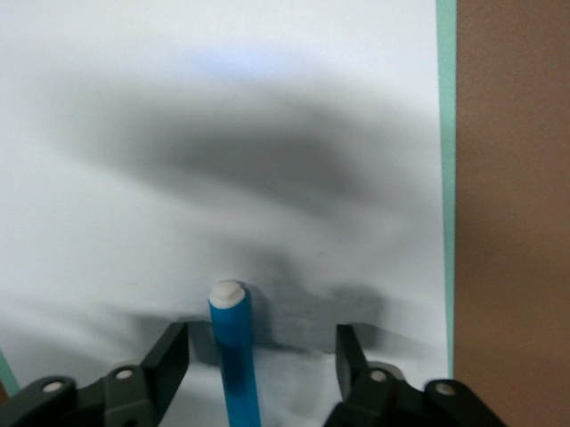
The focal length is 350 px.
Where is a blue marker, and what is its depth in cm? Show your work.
Location: (228, 297)
Opposite edges: (220, 355), (252, 353)
Apparent size = √((252 - 220)² + (355 - 353)²) = 32 px
True size ≈ 1.4 cm
Depth = focal length · true size / apparent size = 350 · 1.4 / 32 = 15.3 cm
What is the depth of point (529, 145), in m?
0.135
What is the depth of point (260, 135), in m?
0.133
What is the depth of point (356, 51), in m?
0.124
